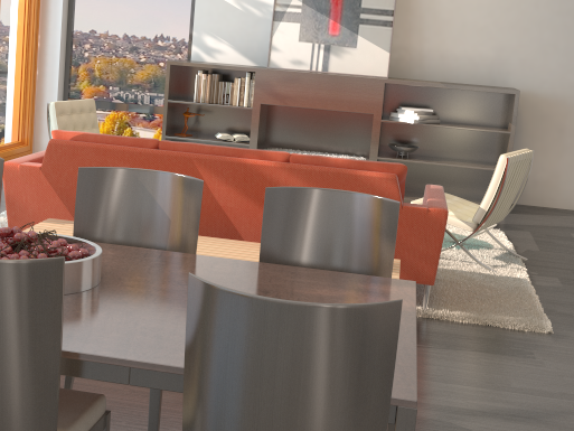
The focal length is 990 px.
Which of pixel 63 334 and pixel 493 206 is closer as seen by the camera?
pixel 63 334

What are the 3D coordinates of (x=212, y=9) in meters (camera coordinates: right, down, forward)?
(-0.78, -2.15, 10.26)

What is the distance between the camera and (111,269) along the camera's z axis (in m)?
3.21

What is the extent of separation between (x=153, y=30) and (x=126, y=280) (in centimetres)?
773

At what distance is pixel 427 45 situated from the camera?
33.0 ft

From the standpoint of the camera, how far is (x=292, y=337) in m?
2.08

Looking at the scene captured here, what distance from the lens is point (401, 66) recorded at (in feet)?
33.2

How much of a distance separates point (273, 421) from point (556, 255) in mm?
6005

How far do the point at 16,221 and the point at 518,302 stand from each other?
120 inches

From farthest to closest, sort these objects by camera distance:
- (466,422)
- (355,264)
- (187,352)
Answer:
(466,422), (355,264), (187,352)

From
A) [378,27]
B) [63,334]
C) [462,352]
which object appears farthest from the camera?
[378,27]

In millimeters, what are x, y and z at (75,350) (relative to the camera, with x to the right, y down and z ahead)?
(-513, 328, 2395)

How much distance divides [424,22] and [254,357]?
27.4 ft

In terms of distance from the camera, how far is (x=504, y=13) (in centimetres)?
991

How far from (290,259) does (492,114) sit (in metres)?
6.74

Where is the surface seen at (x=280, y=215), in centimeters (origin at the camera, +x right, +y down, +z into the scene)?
(-3, 0, 358)

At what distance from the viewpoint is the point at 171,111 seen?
1000cm

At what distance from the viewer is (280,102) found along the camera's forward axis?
9.65 meters

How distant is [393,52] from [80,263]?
301 inches

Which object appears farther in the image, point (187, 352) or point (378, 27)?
point (378, 27)

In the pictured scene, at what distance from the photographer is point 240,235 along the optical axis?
5.70 metres

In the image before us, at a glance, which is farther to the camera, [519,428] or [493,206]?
[493,206]

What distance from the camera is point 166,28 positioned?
10429mm
